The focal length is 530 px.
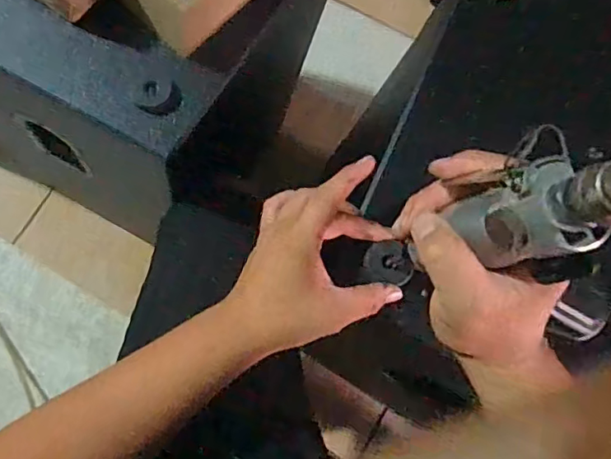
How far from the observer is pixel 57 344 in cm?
101.2

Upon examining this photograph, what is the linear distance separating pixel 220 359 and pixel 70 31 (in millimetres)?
338

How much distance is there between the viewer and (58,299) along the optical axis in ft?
3.36

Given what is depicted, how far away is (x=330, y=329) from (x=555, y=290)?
0.540ft

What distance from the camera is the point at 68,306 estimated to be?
102.6 centimetres

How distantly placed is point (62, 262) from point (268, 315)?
0.78 m

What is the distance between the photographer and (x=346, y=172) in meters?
0.42

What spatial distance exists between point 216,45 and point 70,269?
28.28 inches

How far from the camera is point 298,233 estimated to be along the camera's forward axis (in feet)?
1.37

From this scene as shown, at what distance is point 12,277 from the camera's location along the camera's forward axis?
101.2cm

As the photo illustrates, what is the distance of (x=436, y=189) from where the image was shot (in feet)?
1.09

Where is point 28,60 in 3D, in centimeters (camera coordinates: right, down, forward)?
(-28.9, -17.5, 49.3)

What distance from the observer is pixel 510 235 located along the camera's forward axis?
0.834 feet

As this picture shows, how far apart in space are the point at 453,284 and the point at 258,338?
0.17 m

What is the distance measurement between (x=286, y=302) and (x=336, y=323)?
0.04 m

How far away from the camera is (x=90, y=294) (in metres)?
1.04

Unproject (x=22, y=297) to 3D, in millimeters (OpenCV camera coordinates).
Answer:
(-574, 139, 1009)

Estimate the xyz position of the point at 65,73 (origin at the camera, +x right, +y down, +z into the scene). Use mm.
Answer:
(-243, -157, 487)
